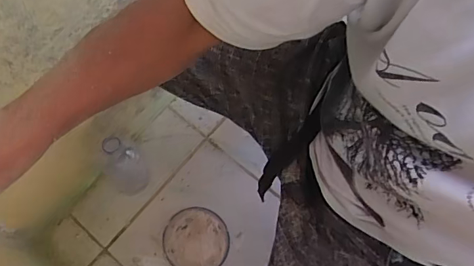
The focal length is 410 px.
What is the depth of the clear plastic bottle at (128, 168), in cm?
74.8
